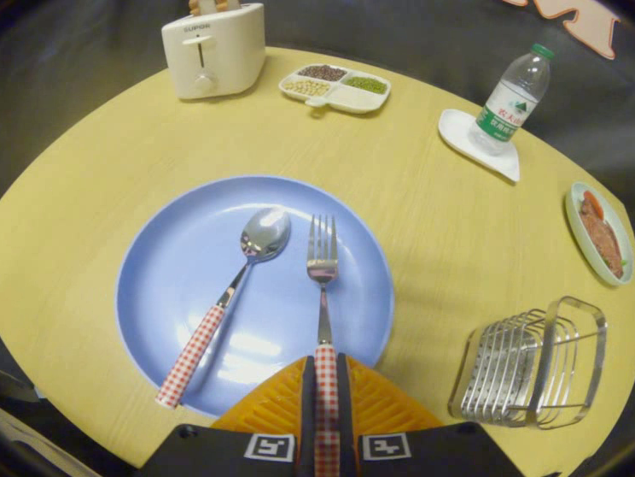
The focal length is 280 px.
**Question:** Depth of the white coaster at 475,141 from the viewer, in centimeters? Digits only.
**Answer:** 34.5

**Question:** More than 70 centimeters between the camera and point 311,114?
**Answer:** Nope.

**Question:** How much distance separates the camera from point 176,90, in centimeters? Digits only.
**Answer:** 33.6

**Question:** Estimate the distance from the camera to point 313,101. Give it in centimeters. Digits only.
**Answer:** 33.9

**Question:** Which has the larger distance to the camera, point 113,179 or point 220,263?
**Answer:** point 113,179

**Question:** What distance is there between the white coaster at 475,141 and point 113,179, in centimeters? Digits only.
**Answer:** 49.4

**Question:** Give me the difference in range between point 191,132 and point 204,358, the first being farther. Give it in centimeters. Digits only.
**Answer:** 14.0

**Question:** how far away is point 313,101 from point 204,358
Give it in centimeters. Digits only.
**Answer:** 36.2

